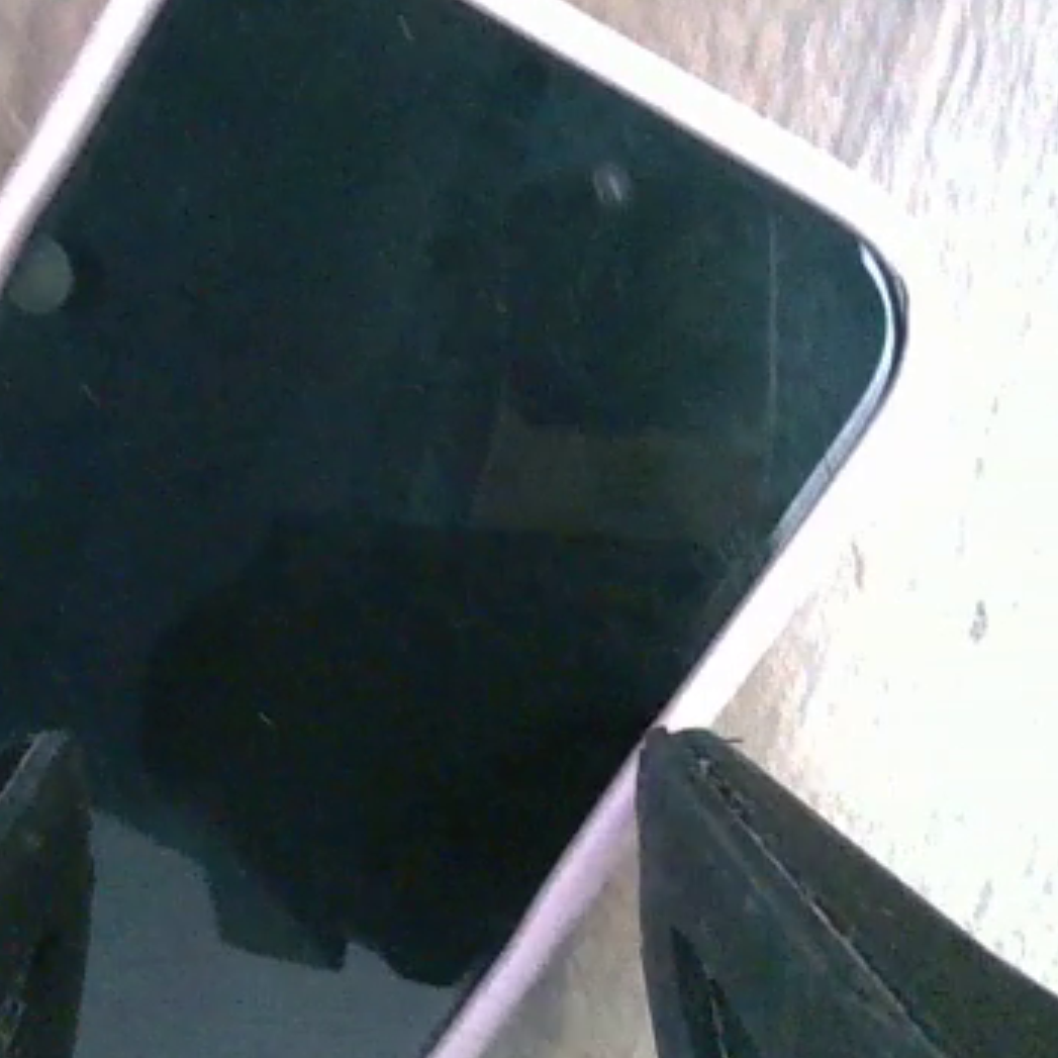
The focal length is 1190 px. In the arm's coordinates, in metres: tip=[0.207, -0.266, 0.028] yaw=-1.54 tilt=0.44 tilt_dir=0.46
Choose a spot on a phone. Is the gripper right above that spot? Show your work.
Phone: pixel (359, 444)
Where the gripper would land: (387, 753)
Error right in the picture ≈ -0.001 m
Error up in the picture ≈ 0.028 m
Picture right, in the arm's axes = (cos(yaw), sin(yaw)) = (cos(-1.54), sin(-1.54)) = (0.031, -1.000)
Picture up, in the arm's axes = (-sin(yaw), cos(yaw)) = (1.000, 0.031)
Move = error right · picture right + error up · picture up = -0.001 · (0.031, -1.000) + 0.028 · (1.000, 0.031) = (0.028, 0.002) m
Goal = tip + move = (0.207, -0.266) + (0.028, 0.002) = (0.235, -0.264) m
Length of the move = √(0.028² + 0.002²) = 0.028 m
Lined up (within 0.02 m)? 0.028 ≥ 0.02, so no
